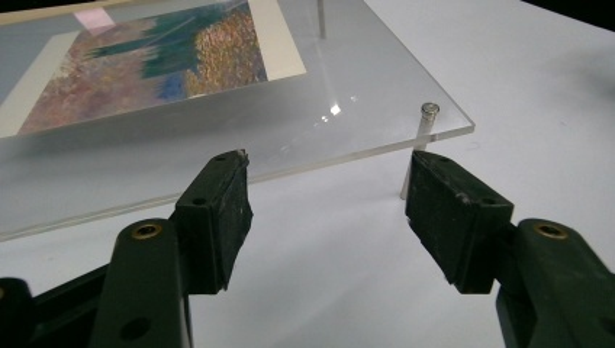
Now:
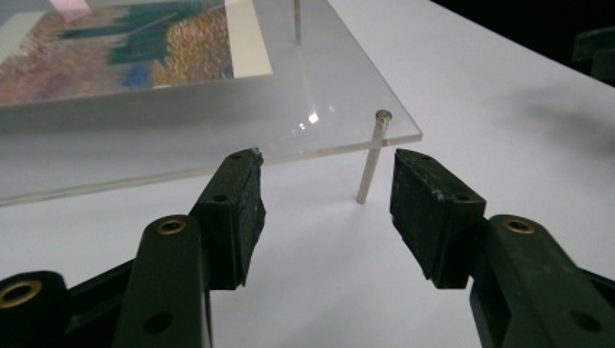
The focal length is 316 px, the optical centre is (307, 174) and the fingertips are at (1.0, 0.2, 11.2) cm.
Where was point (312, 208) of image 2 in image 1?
[354, 207]
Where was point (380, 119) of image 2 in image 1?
[427, 113]
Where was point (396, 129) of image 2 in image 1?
[444, 123]
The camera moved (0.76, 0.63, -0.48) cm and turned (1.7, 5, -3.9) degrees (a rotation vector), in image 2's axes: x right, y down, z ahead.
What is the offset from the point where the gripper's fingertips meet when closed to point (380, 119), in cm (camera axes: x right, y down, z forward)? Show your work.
Match in image 1: (427, 113)
Lens distortion: small
Corrected for the turn = (427, 113) rotated by (-1.7, -5, 3.9) degrees = (399, 131)
Parallax in x = 399 - 380 = 19 px
Pixels from centre = 399 - 307 = 92 px
Depth = (focal length · move right - pixels from centre · move ahead) / parallax = (316 · 0.76 - 92 · (-0.48)) / 19 = (240.16 - (-44.16)) / 19 = 284.32 / 19 = 15.0 cm
Right of the camera = (x - centre x) · depth / focal length = (380 - 307) · 15.0 / 316 = 3.5 cm
Down from the camera = (y - centre y) · depth / focal length = (119 - 174) · 15.0 / 316 = -2.6 cm
From the fingertips = (right, down, depth) - fingertips = (3.5, -2.6, 15.0) - (1.0, 0.2, 11.2) = (2.5, -2.8, 3.8) cm
Between the fingers? no
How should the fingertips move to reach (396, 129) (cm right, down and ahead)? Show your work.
Match in image 1: (444, 123)
Lens distortion: small
Corrected for the turn = (444, 123) rotated by (-1.7, -5, 3.9) degrees = (415, 142)
Parallax in x = 415 - 396 = 19 px
Pixels from centre = 415 - 307 = 108 px
Depth = (focal length · move right - pixels from centre · move ahead) / parallax = (316 · 0.76 - 108 · (-0.48)) / 19 = (240.16 - (-51.84)) / 19 = 292 / 19 = 15.4 cm
Right of the camera = (x - centre x) · depth / focal length = (396 - 307) · 15.4 / 316 = 4.3 cm
Down from the camera = (y - centre y) · depth / focal length = (129 - 174) · 15.4 / 316 = -2.2 cm
From the fingertips = (right, down, depth) - fingertips = (4.3, -2.2, 15.4) - (1.0, 0.2, 11.2) = (3.3, -2.4, 4.2) cm
Between the fingers? no
